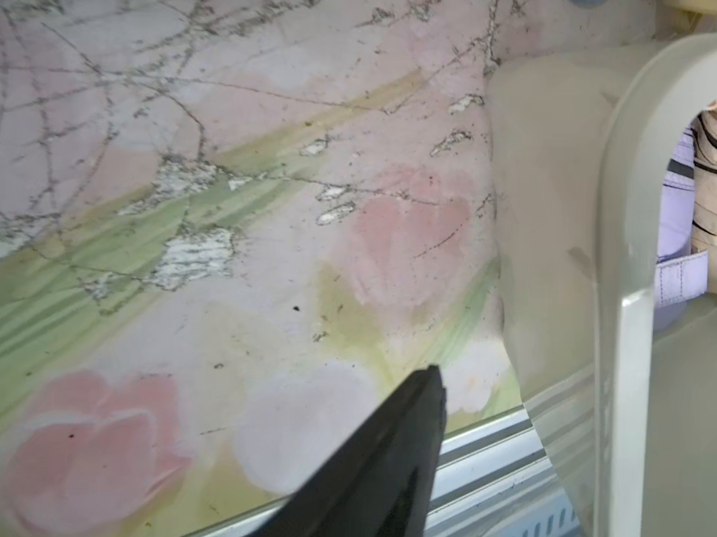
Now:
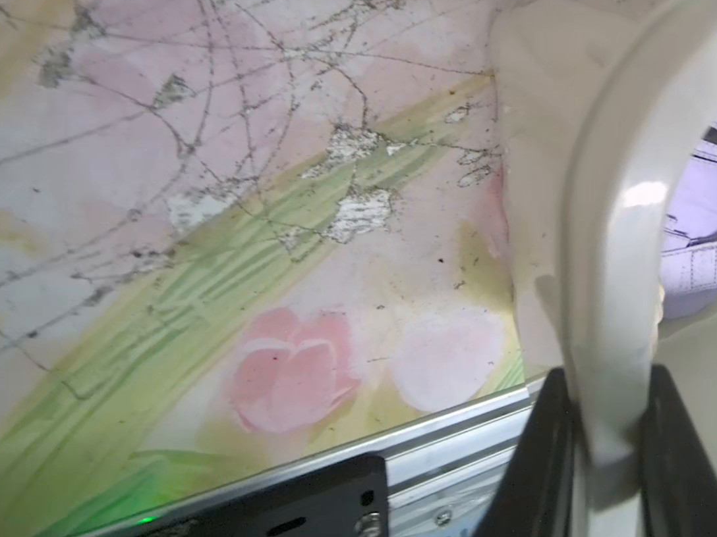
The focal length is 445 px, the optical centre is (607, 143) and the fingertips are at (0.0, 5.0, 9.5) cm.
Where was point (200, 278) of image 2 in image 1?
out of view
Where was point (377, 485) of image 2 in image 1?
out of view
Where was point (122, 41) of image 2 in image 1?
out of view
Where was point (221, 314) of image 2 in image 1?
out of view
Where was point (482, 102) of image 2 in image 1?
[344, 135]
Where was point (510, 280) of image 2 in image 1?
[382, 329]
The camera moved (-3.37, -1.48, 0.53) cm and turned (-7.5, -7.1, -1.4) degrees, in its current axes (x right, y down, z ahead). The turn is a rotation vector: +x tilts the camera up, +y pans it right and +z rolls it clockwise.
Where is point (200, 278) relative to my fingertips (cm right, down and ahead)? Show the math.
Match in image 1: out of view, so can't triangulate
Depth ≈ 17.0 cm
Right of the camera ≈ -15.6 cm
Down from the camera ≈ 4.9 cm
From the fingertips = (right, down, depth) - fingertips = (-15.6, 4.9, 17.0) - (0.0, 5.0, 9.5) = (-15.6, -0.1, 7.5) cm
Is that point where the fingertips would close? no
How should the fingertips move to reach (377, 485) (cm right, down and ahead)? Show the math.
Match in image 1: out of view, so can't triangulate
Depth ≈ 23.9 cm
Right of the camera ≈ -12.3 cm
Down from the camera ≈ 17.3 cm
From the fingertips = (right, down, depth) - fingertips = (-12.3, 17.3, 23.9) - (0.0, 5.0, 9.5) = (-12.3, 12.3, 14.4) cm
Is that point where the fingertips would close? no
